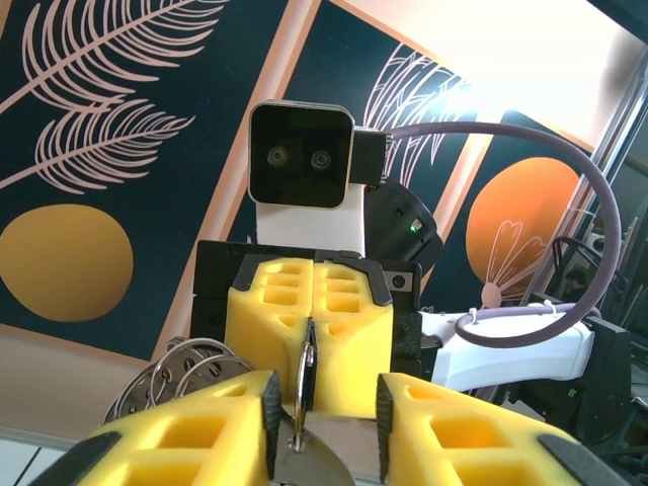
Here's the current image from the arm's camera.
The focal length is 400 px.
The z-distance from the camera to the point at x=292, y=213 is 188 millimetres.
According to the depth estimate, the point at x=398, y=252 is 252 millimetres from the camera.
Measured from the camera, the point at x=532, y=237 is 739 millimetres away.
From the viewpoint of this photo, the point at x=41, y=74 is 518 millimetres away.
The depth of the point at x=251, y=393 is 78 millimetres.
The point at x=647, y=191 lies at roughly 724 millimetres from the camera.
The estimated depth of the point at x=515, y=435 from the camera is 63 millimetres.
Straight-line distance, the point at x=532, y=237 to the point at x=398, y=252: 596 millimetres.
